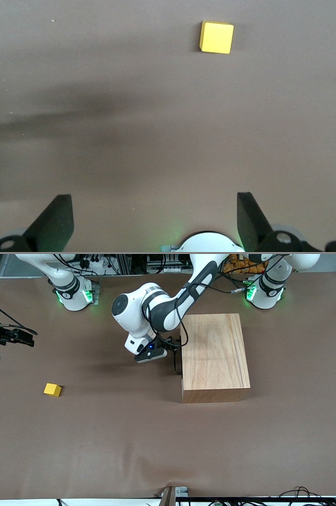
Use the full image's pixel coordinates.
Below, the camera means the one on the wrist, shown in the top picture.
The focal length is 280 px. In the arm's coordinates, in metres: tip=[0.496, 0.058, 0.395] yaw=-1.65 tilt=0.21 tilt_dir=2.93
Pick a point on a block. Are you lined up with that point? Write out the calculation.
Block: pixel (216, 37)
Going straight down, the gripper lands at: (171, 60)
Error right in the picture ≈ 0.079 m
Error up in the picture ≈ 0.048 m
Picture right, in the arm's axes = (cos(yaw), sin(yaw)) = (cos(-1.65), sin(-1.65)) = (-0.079, -0.997)
Picture up, in the arm's axes = (-sin(yaw), cos(yaw)) = (0.997, -0.079)
Move = error right · picture right + error up · picture up = 0.079 · (-0.079, -0.997) + 0.048 · (0.997, -0.079) = (0.042, -0.083) m
New position = tip + move = (0.496, 0.058) + (0.042, -0.083) = (0.538, -0.025) m
Distance to move = √(0.042² + (-0.083)²) = 0.093 m
Lined up (within 0.02 m)? 0.093 ≥ 0.02, so no
